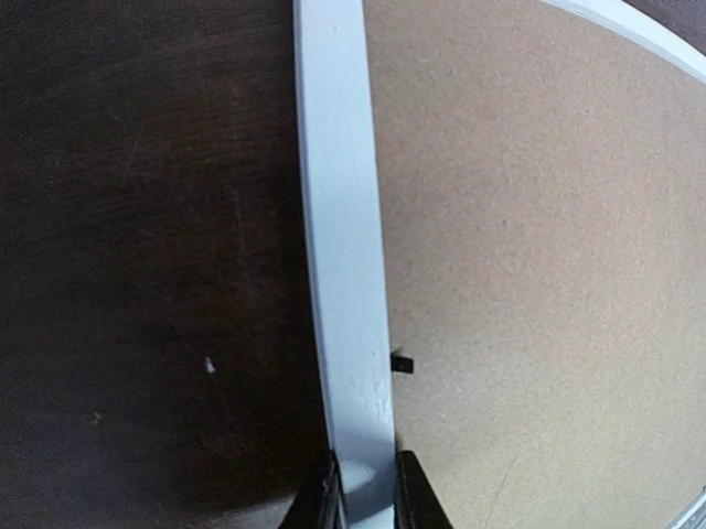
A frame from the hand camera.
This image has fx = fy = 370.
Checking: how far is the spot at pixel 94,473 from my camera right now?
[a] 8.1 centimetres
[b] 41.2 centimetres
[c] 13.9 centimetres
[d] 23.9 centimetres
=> a
